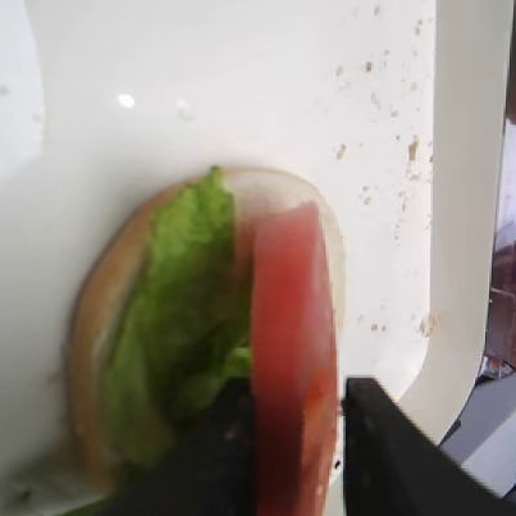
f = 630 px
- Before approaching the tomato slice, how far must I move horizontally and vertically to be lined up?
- Move 0.2 cm to the left and 2.4 cm up to align with the tomato slice.
